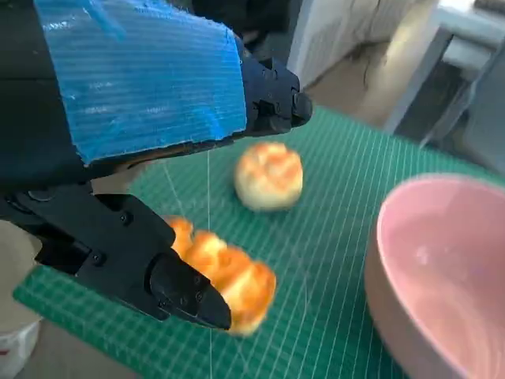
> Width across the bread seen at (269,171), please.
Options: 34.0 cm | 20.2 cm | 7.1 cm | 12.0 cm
7.1 cm
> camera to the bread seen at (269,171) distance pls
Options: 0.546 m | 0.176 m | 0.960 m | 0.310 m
0.310 m
